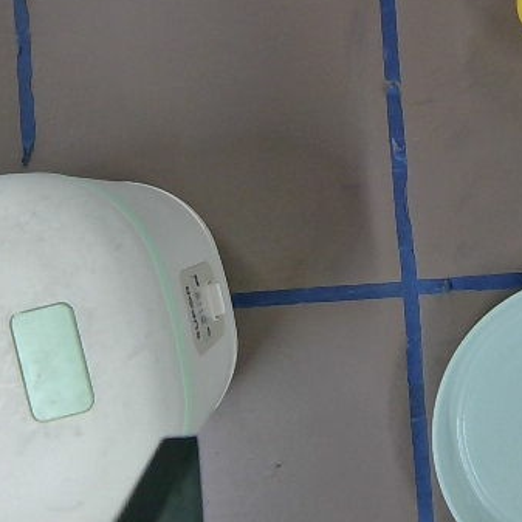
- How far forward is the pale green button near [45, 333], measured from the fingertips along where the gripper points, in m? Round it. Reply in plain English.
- The along-axis distance from the fingertips to the pale green button near [45, 333] works out to 0.13m.
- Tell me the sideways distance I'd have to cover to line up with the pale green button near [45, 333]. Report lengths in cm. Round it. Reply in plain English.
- The lateral move that lines the hand up with the pale green button near [45, 333] is 14cm left.
